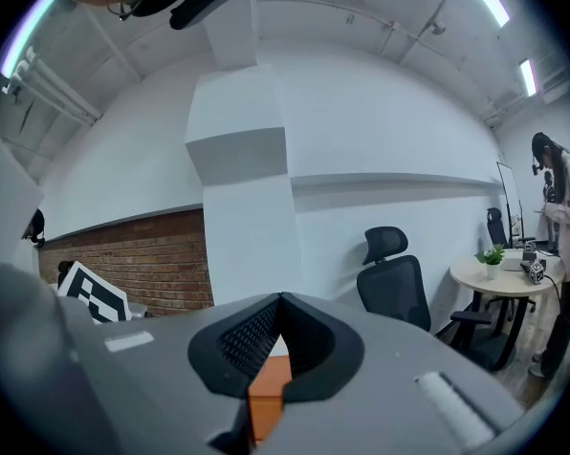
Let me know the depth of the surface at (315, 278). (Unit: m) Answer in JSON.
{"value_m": 0.782}

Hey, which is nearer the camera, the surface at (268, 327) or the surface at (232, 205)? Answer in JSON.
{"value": "surface at (268, 327)"}

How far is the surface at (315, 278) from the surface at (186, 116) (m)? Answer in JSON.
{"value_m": 1.304}

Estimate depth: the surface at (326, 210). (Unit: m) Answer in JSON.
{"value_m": 0.808}

